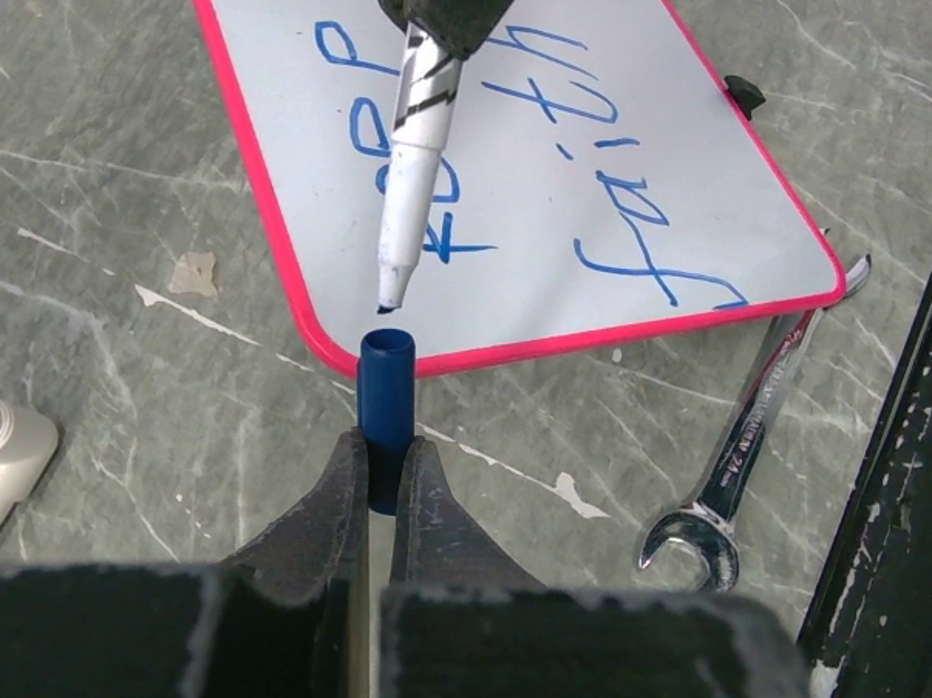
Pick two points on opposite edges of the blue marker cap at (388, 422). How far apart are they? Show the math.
Actual size ≈ 1.1 cm
Edges: (359, 422), (413, 422)
Size in pixels = 413 - 359 = 54 px
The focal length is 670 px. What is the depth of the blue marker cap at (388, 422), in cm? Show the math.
Depth = focal length * actual size / size in pixels = 670 * 1.1 / 54 = 13.6 cm
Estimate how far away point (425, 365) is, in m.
0.216
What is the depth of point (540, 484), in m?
0.359
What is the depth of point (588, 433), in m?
0.364
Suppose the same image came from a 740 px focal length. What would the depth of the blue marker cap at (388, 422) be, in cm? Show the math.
Depth = focal length * actual size / size in pixels = 740 * 1.1 / 54 = 15.1 cm
